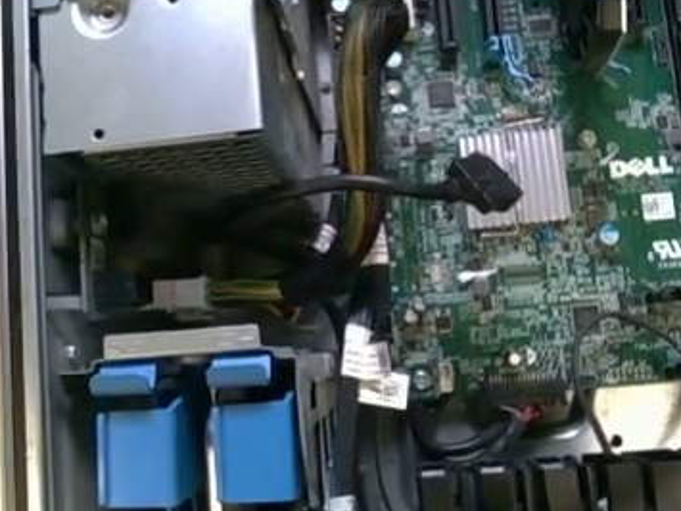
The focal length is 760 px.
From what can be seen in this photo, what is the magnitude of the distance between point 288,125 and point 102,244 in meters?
0.072

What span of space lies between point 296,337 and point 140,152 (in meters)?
0.123

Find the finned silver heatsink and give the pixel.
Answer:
(522, 168)

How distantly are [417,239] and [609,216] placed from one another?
83 millimetres

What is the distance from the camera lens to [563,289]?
1.091 feet

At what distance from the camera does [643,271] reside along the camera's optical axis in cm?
33.1

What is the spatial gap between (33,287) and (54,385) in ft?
0.092

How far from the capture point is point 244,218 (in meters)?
0.271

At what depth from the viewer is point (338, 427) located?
0.268 m

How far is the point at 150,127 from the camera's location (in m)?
0.203

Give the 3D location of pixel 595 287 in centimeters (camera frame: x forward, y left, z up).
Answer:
(33.2, -11.0, -1.4)

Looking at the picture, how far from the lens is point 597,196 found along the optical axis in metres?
0.336

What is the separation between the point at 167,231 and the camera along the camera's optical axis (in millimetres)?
276

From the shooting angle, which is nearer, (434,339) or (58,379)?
(58,379)

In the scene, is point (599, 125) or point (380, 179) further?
point (599, 125)

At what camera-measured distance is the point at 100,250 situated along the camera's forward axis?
23.1cm

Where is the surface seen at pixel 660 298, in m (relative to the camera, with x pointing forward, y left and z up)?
(0.324, -0.134, -0.018)

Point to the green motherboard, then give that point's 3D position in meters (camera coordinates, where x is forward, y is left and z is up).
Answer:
[645,166], at (0.336, -0.133, 0.039)
